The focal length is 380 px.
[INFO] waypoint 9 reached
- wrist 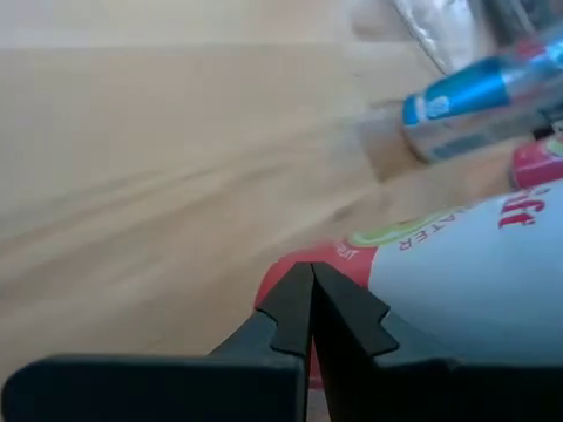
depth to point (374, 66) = 27cm
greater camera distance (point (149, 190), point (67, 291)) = point (149, 190)
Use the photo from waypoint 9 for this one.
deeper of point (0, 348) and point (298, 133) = point (298, 133)
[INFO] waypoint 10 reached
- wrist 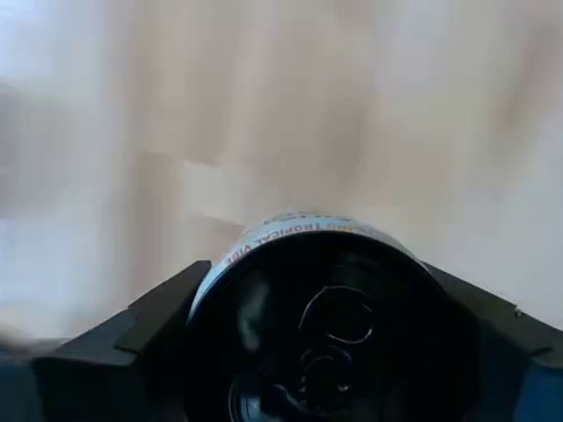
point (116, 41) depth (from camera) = 27cm
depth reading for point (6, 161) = 30cm
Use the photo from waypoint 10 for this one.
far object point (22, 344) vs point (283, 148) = point (22, 344)
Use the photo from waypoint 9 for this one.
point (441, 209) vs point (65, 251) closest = point (65, 251)
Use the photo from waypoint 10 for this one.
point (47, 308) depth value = 33cm
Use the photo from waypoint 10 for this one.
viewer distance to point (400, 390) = 7cm
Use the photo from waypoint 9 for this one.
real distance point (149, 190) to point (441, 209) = 22cm
